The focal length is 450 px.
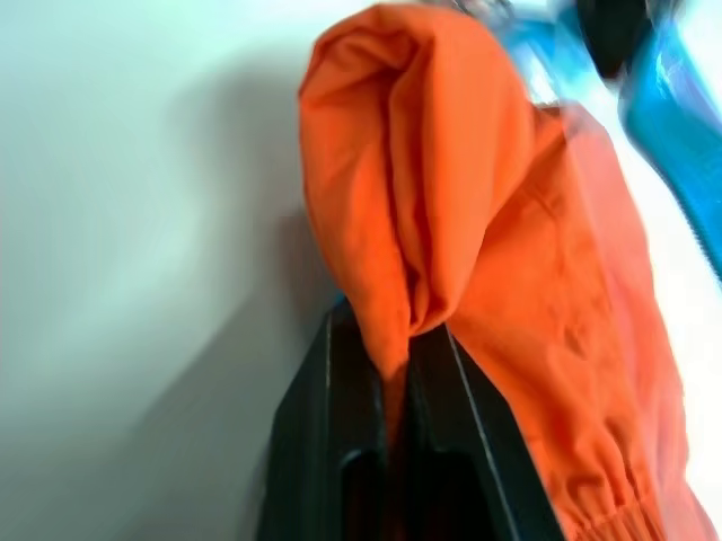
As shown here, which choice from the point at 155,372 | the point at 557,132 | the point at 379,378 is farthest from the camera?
the point at 557,132

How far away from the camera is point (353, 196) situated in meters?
0.07

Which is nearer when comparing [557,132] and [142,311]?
[142,311]

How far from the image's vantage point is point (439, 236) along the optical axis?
0.242ft

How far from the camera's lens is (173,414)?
0.281ft

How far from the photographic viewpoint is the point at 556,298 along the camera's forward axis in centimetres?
11.4

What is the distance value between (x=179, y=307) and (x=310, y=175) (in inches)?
1.59

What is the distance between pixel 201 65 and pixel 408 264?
0.09m

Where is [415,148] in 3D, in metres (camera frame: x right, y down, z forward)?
(0.010, -0.021, 0.077)

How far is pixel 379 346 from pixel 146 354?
50mm

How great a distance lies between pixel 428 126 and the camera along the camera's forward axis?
0.07 meters

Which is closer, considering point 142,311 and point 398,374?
point 398,374

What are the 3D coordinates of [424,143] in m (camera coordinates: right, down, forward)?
(0.012, -0.021, 0.076)

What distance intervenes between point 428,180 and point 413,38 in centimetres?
2.5

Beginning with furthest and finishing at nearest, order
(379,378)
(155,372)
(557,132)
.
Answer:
(557,132)
(155,372)
(379,378)

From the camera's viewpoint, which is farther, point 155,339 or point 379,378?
point 155,339

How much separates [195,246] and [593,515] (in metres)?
0.11

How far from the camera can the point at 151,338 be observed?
89mm

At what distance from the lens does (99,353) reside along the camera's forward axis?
0.08 meters

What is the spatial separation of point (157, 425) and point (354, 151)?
6.3 cm

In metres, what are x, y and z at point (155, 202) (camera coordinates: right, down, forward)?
(-0.045, -0.015, 0.099)

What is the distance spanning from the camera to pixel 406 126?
0.250 feet

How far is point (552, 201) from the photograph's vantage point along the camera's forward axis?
0.12m
